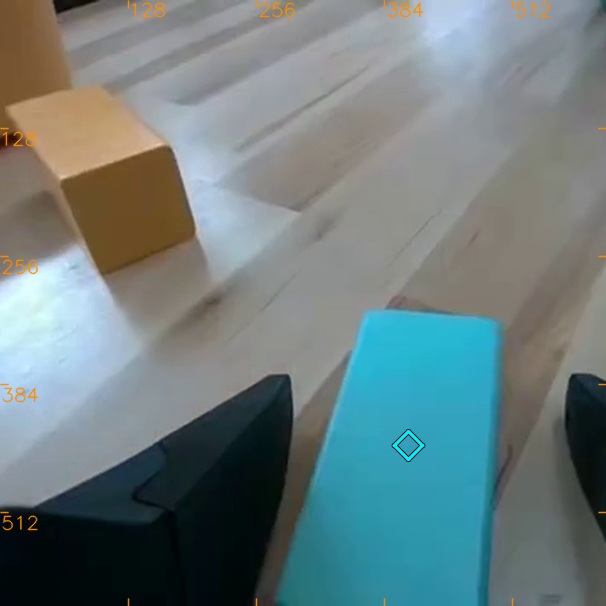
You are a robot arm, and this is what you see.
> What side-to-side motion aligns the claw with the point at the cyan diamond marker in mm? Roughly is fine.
Left 6 mm
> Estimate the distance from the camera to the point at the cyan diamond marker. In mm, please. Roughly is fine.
92 mm
